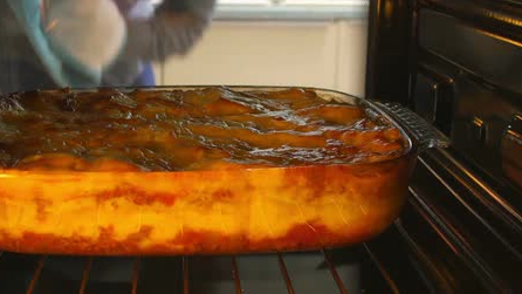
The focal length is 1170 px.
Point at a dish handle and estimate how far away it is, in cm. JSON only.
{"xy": [414, 125], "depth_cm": 94.0}
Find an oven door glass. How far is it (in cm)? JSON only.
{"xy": [177, 8], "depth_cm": 111.7}
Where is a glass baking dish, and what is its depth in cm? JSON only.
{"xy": [189, 203], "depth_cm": 85.1}
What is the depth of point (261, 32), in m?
1.129
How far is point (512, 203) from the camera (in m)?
0.911
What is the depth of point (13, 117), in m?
0.997
